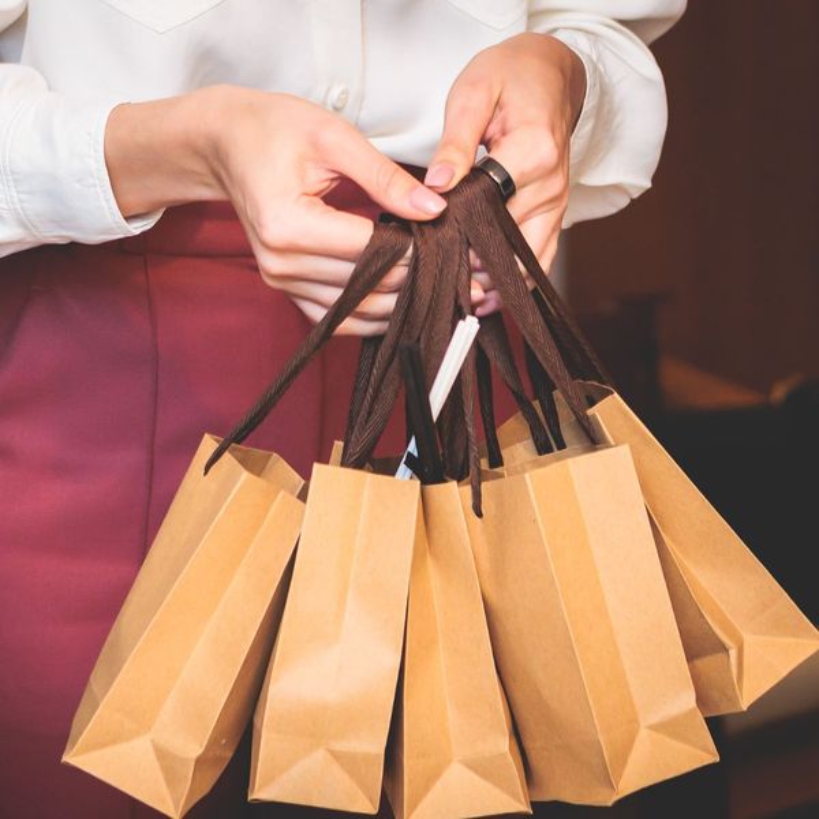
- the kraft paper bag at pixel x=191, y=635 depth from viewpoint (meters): 0.79
